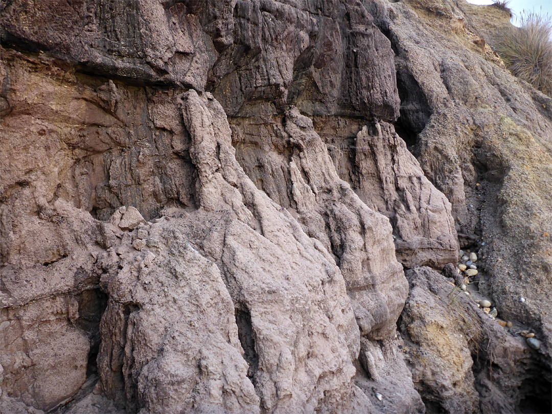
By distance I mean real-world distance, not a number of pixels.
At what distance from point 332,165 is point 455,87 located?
397 cm

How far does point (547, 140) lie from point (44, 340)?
9.09m

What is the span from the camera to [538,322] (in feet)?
16.4

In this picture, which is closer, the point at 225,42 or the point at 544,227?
the point at 225,42

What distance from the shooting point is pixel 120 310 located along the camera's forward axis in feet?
9.66

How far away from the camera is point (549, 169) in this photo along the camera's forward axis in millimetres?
6602

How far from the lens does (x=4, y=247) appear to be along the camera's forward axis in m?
2.83

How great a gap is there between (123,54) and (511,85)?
27.3 feet

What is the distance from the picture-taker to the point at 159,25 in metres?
3.36

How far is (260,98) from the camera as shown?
4723 millimetres

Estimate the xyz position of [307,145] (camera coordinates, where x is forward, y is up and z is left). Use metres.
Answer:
(5.11, 0.82, -0.42)

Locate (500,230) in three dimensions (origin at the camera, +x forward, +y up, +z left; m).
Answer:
(6.09, -0.37, -3.54)

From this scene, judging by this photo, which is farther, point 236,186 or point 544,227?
point 544,227

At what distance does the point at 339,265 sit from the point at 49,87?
10.9 feet

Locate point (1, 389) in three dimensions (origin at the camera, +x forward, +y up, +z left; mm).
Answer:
(2637, -1245, 1873)

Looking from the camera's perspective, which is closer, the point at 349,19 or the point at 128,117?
the point at 128,117

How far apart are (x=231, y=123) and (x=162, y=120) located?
1115 mm

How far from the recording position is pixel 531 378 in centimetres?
491

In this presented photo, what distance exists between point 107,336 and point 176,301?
1.99 feet

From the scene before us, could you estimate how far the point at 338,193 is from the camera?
5016 mm

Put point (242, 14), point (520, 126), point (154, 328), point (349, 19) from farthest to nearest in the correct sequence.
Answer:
point (520, 126) → point (349, 19) → point (242, 14) → point (154, 328)

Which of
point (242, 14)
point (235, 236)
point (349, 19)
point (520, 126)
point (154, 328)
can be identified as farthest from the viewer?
point (520, 126)

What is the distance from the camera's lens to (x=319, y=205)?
4879mm
